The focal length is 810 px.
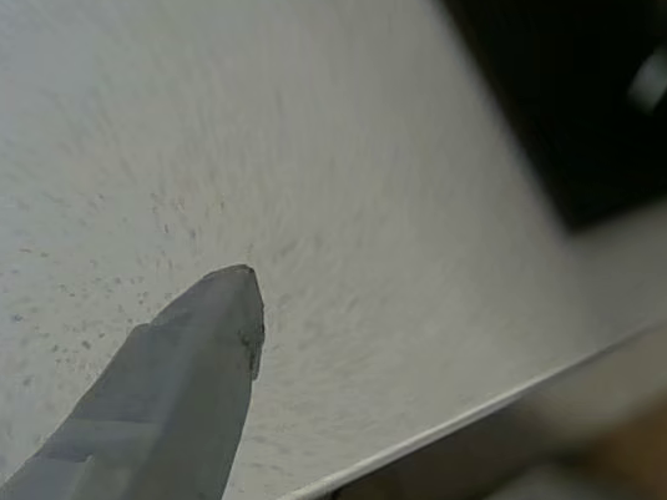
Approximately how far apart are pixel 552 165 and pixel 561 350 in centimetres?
11.1

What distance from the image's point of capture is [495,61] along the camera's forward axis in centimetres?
48.3

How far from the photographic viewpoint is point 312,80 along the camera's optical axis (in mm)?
469

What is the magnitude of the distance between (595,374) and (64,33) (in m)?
0.330

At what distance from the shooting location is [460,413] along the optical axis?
39.2 centimetres

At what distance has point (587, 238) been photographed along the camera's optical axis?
1.459 ft

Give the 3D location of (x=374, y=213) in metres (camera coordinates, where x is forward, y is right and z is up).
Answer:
(0.437, 0.023, 0.019)

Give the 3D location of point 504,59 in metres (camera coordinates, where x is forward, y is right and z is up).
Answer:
(0.485, 0.103, 0.114)

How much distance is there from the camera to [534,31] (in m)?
0.498

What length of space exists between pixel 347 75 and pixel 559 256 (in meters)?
0.157

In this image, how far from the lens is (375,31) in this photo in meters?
0.489

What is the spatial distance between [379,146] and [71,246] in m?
0.163

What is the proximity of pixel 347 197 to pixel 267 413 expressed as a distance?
4.85 inches

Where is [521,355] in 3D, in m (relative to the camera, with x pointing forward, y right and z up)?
(0.410, 0.098, -0.055)

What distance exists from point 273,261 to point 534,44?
21.4 cm

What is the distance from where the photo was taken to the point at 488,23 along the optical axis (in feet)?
1.626

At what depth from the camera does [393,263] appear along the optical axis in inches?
16.75

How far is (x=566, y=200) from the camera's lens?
0.448 m
